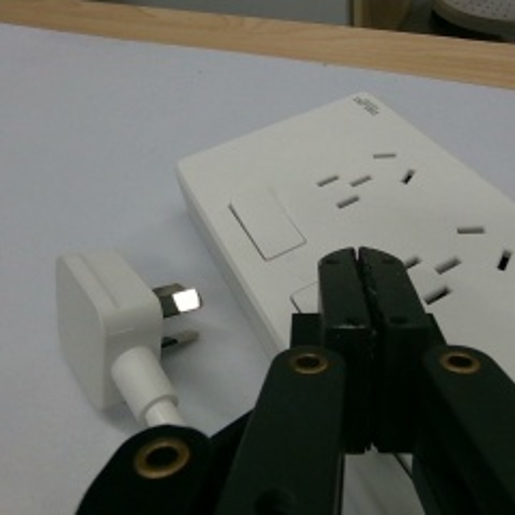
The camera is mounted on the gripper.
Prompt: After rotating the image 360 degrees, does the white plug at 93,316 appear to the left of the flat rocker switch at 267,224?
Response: yes

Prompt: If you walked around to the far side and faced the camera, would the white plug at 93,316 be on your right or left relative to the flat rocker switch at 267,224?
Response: right

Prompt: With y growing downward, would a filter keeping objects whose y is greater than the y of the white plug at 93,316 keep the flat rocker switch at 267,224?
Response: no

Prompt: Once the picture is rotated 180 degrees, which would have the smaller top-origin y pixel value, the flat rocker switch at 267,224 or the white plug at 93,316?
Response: the white plug

